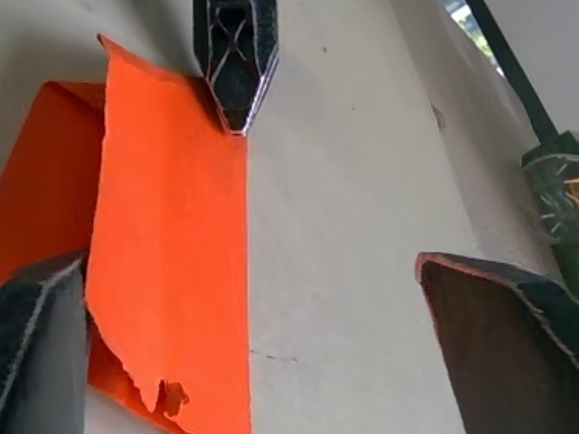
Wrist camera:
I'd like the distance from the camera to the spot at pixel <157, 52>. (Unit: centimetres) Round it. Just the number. 20
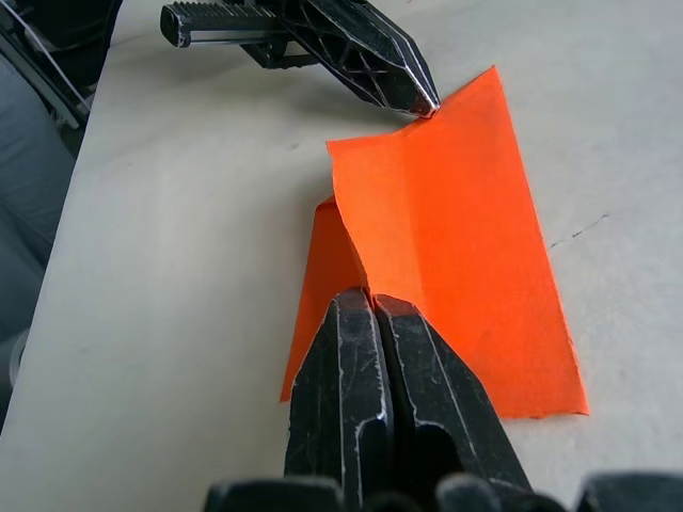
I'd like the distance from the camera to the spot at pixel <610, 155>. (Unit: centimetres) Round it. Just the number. 14
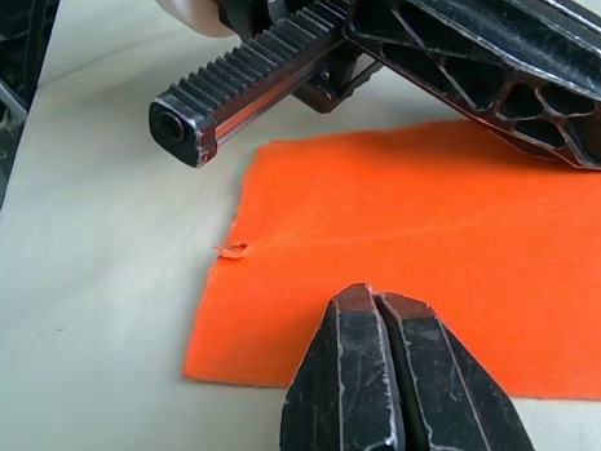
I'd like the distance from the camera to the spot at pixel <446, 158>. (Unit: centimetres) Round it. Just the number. 13
